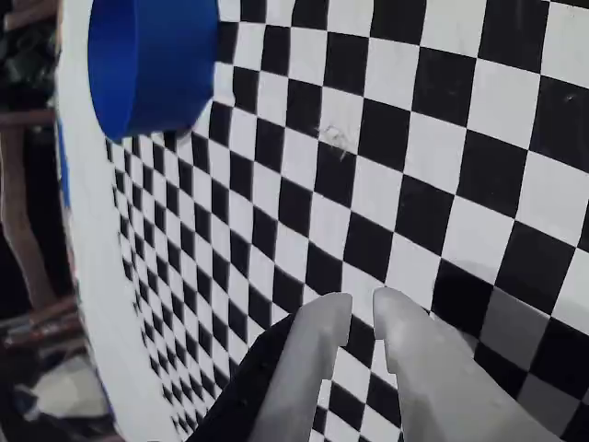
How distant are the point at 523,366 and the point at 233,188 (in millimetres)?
154

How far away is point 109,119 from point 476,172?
0.700 feet

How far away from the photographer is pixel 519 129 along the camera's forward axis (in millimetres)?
122

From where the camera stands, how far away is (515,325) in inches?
5.30

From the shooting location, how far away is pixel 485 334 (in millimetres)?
144

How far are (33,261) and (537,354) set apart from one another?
80.5cm

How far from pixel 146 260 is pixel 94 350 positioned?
401mm

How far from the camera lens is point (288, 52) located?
0.604ft

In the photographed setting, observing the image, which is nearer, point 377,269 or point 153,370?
point 377,269

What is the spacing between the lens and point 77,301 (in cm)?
63.9

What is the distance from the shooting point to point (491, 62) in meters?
0.123

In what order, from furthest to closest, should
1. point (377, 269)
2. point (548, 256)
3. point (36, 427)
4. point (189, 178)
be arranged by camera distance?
1. point (36, 427)
2. point (189, 178)
3. point (377, 269)
4. point (548, 256)

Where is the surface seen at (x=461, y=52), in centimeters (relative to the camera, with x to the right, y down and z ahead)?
(3.6, -4.6, 12.9)

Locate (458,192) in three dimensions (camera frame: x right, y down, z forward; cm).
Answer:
(3.7, -0.7, 14.1)

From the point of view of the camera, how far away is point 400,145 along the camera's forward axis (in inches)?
6.05

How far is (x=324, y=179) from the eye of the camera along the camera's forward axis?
7.22 inches

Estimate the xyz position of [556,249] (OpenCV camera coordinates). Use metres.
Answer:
(0.059, 0.008, 0.121)

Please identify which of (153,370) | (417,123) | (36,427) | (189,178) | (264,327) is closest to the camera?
(417,123)

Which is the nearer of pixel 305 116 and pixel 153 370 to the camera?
pixel 305 116

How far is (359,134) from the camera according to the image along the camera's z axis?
16.6 cm

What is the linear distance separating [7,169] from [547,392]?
83.3cm

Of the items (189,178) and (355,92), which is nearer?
(355,92)
